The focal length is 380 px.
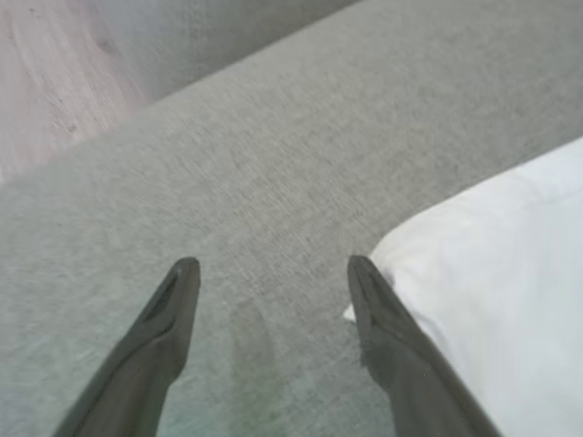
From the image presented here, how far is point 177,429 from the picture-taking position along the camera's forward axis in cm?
10.5

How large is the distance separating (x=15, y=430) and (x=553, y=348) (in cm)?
16.3

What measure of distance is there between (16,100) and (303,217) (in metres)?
0.750

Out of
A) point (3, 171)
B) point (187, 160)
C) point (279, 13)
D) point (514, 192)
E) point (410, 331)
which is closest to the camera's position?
point (410, 331)

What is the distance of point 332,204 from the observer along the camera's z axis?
136 mm

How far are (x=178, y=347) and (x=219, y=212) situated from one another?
0.215 ft

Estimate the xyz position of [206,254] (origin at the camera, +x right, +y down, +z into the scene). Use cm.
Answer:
(-3.0, 1.2, 13.0)

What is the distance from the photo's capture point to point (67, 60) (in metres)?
0.688

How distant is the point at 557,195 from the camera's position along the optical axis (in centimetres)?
13.0

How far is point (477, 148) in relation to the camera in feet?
0.468

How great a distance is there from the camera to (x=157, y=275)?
12.8 centimetres

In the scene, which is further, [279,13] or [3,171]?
[3,171]

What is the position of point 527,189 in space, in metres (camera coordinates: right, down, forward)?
(0.080, -0.010, 0.132)

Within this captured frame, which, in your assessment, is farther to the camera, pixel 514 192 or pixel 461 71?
pixel 461 71

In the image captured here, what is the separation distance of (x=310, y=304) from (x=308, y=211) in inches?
1.34

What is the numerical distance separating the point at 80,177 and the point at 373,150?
123mm

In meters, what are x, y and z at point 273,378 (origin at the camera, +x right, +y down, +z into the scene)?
(-0.005, 0.047, 0.110)

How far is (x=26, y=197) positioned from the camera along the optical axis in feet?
0.521

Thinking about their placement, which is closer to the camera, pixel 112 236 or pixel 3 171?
pixel 112 236

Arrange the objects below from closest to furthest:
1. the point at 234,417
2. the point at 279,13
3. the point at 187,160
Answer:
1. the point at 234,417
2. the point at 187,160
3. the point at 279,13

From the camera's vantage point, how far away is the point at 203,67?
30.9cm

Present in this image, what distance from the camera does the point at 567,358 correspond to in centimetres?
10.7

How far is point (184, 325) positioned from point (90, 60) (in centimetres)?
76.4
